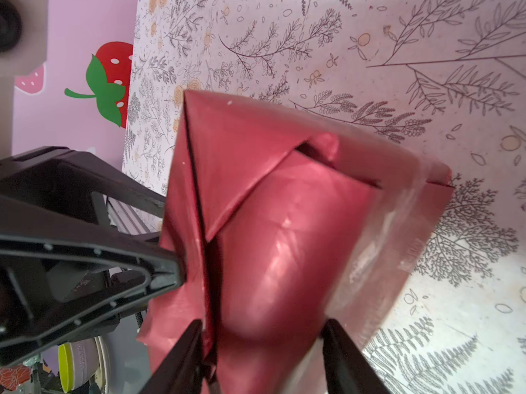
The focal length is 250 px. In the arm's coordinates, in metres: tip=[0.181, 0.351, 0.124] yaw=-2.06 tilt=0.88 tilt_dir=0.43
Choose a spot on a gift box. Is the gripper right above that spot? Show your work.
Gift box: at (304, 207)
Going straight down, the gripper lands at: (262, 334)
Gap right in the image ≈ 0.027 m
Gap up in the image ≈ 0.046 m
Image right, in the arm's axes = (cos(yaw), sin(yaw)) = (cos(-2.06), sin(-2.06)) = (-0.470, -0.883)
Image up, in the arm's axes = (-sin(yaw), cos(yaw)) = (0.883, -0.470)
Move = gap right · image right + gap up · image up = 0.027 · (-0.470, -0.883) + 0.046 · (0.883, -0.470) = (0.028, -0.045) m
Target = tip + move = (0.181, 0.351) + (0.028, -0.045) = (0.209, 0.306) m
Distance to move = √(0.028² + (-0.045)²) = 0.053 m
Lined up (within 0.02 m)? 0.053 ≥ 0.02, so no
